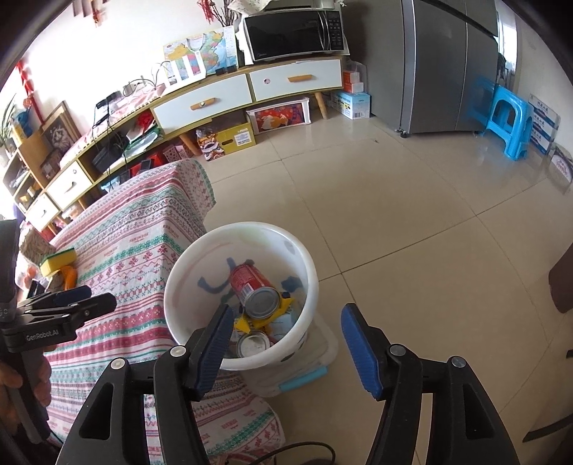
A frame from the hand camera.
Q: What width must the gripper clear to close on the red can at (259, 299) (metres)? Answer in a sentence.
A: To grasp the red can at (259, 299), the gripper must open about 0.047 m.
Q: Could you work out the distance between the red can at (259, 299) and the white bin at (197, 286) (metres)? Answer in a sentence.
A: The red can at (259, 299) and the white bin at (197, 286) sit about 0.100 m from each other.
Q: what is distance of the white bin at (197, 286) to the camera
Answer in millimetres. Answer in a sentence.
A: The estimated depth of the white bin at (197, 286) from the camera is 308 mm.
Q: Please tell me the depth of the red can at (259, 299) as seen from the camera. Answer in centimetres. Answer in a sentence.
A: In this image, the depth of the red can at (259, 299) is roughly 28.8 cm.
